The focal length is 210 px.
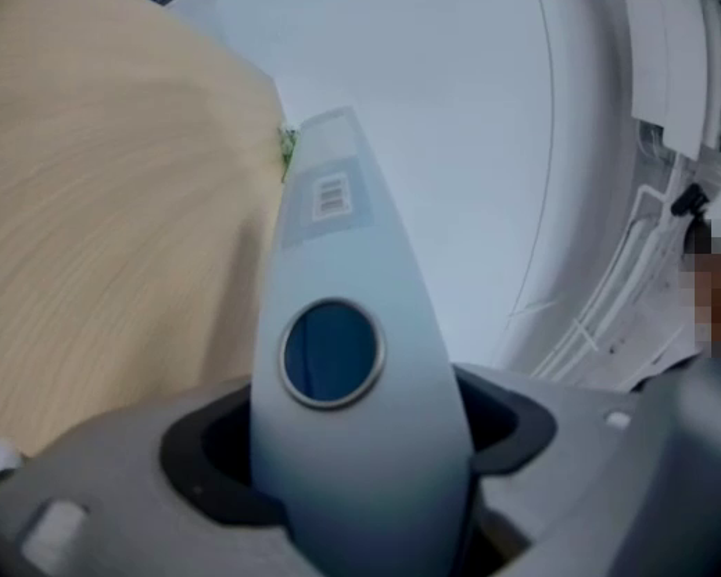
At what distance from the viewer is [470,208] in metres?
1.033

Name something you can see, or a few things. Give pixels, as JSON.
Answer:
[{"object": "folder", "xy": [363, 509]}]

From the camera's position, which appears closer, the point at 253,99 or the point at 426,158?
the point at 253,99

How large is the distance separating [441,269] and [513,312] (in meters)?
1.164

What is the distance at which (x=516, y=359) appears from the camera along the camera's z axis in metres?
2.733

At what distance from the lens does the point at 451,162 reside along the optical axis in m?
0.856

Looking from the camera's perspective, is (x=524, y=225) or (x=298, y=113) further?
(x=524, y=225)

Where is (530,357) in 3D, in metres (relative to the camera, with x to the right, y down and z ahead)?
(2.594, 1.101, 2.682)

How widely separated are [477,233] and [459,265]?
0.793 feet

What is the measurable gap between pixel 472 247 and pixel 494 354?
6.195 feet

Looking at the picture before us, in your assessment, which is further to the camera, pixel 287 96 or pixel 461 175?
pixel 461 175

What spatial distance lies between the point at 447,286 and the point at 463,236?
39.7cm

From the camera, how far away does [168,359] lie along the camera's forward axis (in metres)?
0.152

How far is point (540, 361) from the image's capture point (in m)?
2.340

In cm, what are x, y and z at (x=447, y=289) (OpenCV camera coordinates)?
(61.8, 1.1, 144.1)

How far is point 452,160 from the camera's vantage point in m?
0.847

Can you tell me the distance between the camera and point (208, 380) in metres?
0.197

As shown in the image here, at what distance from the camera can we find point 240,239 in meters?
0.315
